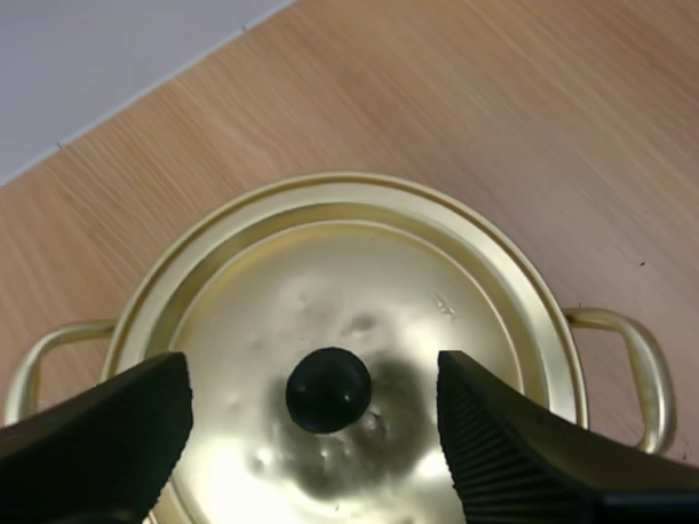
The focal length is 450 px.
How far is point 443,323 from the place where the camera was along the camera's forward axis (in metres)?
0.149

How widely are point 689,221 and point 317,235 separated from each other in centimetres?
20.1

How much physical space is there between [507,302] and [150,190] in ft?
0.622

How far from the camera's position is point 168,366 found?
0.109m

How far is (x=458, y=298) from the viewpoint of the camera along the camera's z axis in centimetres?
15.1

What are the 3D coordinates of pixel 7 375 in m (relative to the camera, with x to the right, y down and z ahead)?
(-0.165, 0.055, 0.217)

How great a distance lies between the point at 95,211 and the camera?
236 mm

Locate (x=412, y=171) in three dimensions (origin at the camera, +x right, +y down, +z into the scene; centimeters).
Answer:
(3.4, -4.9, 23.7)

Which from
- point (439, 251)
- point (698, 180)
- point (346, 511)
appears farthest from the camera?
point (698, 180)

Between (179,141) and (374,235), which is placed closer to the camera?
(374,235)

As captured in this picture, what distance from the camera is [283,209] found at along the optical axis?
0.158 metres

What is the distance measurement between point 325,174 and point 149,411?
9.3 centimetres

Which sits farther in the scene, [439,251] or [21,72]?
[21,72]

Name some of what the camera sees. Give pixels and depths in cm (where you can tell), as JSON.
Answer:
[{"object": "knob", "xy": [327, 389]}, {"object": "lid", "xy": [364, 294], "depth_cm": 15.0}]

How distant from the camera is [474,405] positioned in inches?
3.51

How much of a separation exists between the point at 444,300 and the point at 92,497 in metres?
0.110

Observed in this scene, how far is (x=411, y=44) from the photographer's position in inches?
10.06

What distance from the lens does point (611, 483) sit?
53 mm
